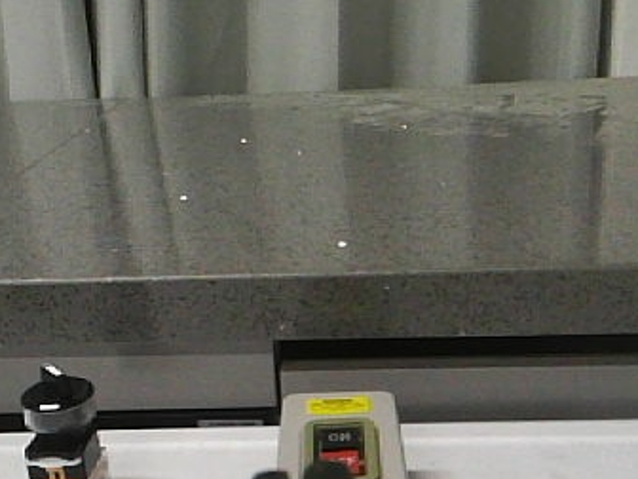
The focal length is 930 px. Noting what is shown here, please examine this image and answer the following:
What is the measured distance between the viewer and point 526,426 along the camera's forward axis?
53.5 centimetres

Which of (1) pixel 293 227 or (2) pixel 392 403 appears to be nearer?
(2) pixel 392 403

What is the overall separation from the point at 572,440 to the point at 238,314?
19.8cm

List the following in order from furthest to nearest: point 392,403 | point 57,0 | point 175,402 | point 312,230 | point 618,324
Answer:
point 57,0 > point 312,230 > point 175,402 > point 618,324 > point 392,403

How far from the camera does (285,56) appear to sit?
1.12 metres

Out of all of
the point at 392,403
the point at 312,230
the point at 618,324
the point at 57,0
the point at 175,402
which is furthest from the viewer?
the point at 57,0

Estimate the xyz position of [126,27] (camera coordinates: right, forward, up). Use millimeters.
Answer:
(-218, 1067, 239)

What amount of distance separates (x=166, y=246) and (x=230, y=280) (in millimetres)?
74

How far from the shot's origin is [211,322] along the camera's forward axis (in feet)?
1.70

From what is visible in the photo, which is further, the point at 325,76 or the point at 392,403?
the point at 325,76

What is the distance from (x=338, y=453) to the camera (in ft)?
1.36

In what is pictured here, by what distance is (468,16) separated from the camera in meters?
1.07

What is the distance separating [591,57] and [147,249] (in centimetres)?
71.7

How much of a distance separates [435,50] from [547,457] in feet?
2.29

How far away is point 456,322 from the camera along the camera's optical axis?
515 mm

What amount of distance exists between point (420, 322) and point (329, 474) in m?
0.41

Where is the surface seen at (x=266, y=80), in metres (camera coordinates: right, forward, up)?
(-0.063, 1.133, 0.190)

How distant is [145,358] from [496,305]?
202 millimetres

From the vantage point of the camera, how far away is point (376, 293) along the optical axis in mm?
511

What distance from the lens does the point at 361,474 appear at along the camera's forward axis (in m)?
0.40

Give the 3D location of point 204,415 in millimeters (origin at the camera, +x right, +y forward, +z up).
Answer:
(-69, 552, -105)

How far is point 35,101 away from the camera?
1.08 m
